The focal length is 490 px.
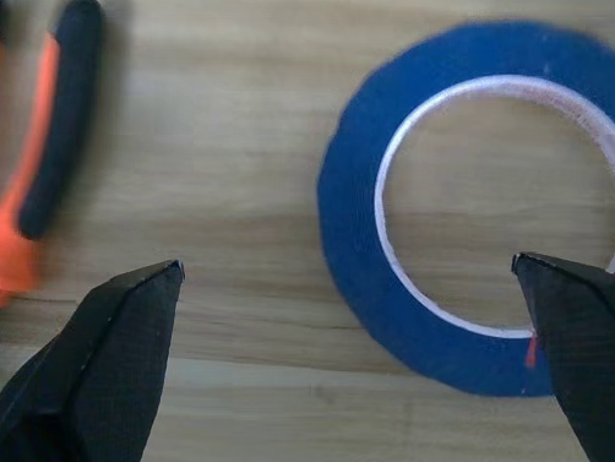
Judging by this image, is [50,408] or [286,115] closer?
[50,408]

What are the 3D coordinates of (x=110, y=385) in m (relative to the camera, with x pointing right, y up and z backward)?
(-0.028, -0.022, -0.068)

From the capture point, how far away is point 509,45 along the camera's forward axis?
156 mm

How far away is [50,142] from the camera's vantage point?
0.146 meters

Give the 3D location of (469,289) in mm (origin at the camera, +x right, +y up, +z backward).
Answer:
(51, -19, -152)

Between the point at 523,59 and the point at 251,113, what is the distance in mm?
90

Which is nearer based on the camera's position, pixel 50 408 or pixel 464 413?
pixel 50 408

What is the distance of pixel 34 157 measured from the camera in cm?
14.6

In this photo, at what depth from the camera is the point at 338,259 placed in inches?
6.04

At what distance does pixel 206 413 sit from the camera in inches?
6.14

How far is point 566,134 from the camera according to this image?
156mm

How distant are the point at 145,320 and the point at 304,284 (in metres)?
0.079

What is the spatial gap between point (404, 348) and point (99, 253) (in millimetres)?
104

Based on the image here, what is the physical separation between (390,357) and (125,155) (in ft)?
0.359

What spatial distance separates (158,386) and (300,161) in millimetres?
91

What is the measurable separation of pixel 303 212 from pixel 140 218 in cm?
5.4

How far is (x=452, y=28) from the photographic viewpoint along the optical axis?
0.519 feet

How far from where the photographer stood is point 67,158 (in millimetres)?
149

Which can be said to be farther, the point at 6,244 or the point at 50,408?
the point at 6,244

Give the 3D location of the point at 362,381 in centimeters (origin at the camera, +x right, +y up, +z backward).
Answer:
(1.7, -4.8, -15.4)

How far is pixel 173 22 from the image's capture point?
16.4 cm
